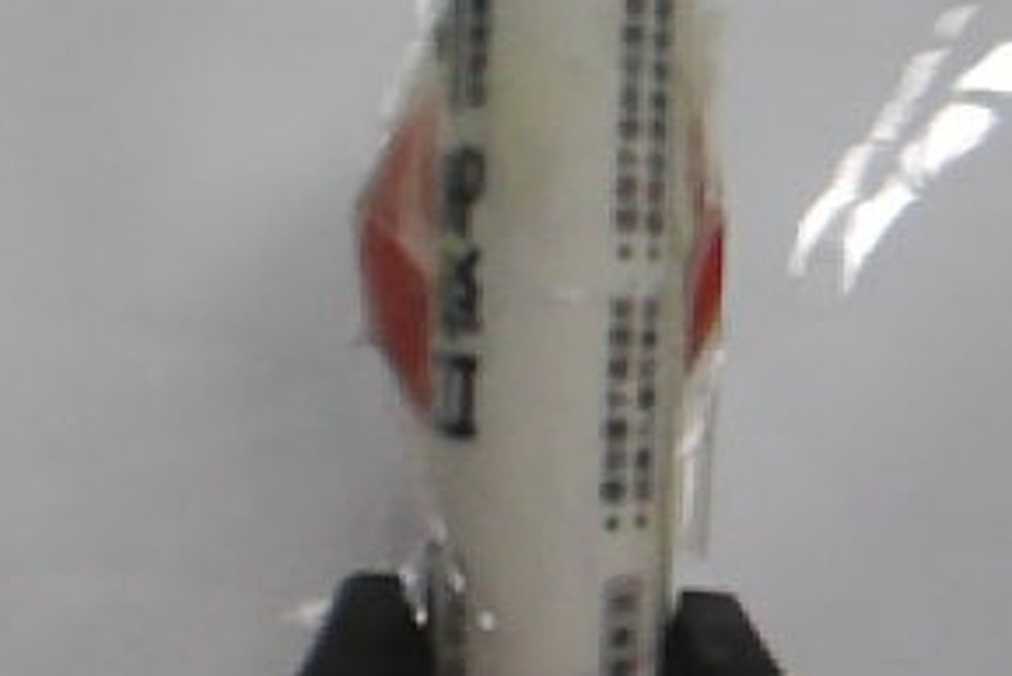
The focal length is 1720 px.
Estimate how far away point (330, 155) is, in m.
0.170
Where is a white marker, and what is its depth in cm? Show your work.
Position in the image: (569, 68)
Edge pixels: (436, 288), (688, 297)
Size in pixels = sqrt((688 - 436)^2 + (297 - 288)^2) = 252 px
Actual size: about 1.5 cm
Distance from the camera = focal length * actual size / size in pixels = 1720 * 1.5 / 252 = 10.2 cm
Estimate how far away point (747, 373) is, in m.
0.181
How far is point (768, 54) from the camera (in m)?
0.193
